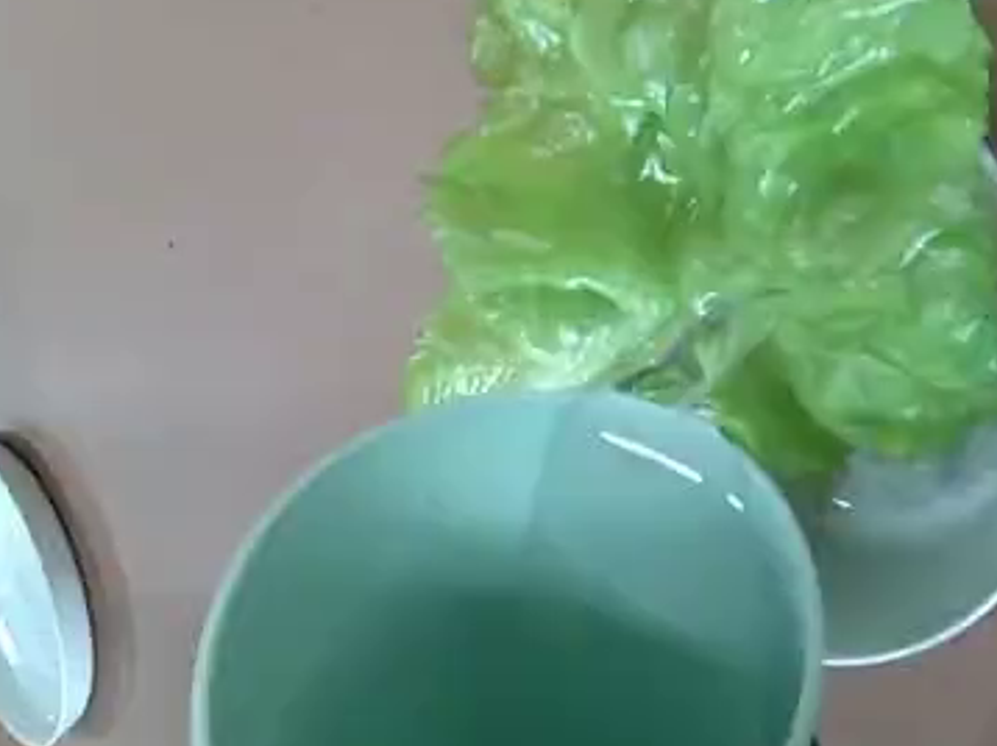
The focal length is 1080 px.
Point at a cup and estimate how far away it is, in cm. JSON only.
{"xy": [508, 666], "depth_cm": 16.3}
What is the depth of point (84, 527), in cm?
55.4
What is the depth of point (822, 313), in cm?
19.0
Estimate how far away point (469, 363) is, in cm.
23.3
